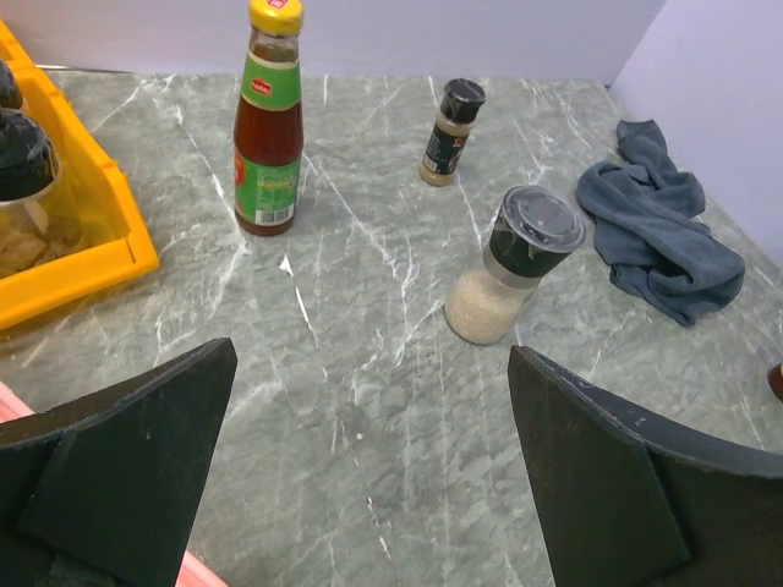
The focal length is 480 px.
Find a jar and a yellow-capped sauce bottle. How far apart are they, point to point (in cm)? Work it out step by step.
Jar: at (540, 229), depth ≈ 31.6 cm
Yellow-capped sauce bottle: at (267, 129), depth ≈ 34.0 cm
Gap in the image plane ≈ 20.1 cm
Depth gap = 34.0 − 31.6 = 2.4 cm
Straight-line distance = √(gap in the image plane² + depth gap²) = √(20.1² + 2.4²) = 20.2 cm
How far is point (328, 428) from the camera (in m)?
0.341
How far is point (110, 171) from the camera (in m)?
0.327
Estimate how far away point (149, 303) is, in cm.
36.2
